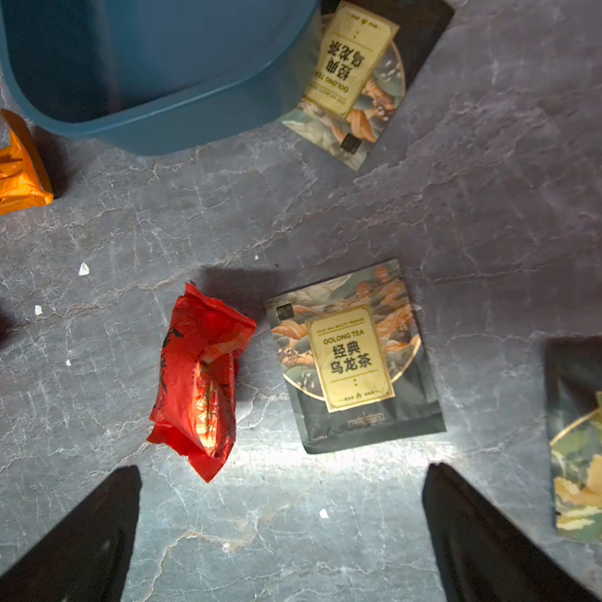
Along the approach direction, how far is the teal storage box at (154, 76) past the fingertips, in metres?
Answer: About 0.189 metres
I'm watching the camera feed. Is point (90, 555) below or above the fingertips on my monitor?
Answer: Below
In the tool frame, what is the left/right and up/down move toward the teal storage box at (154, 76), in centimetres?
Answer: 8.0 centimetres left / 10.8 centimetres up
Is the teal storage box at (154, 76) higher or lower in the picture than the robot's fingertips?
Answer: Higher
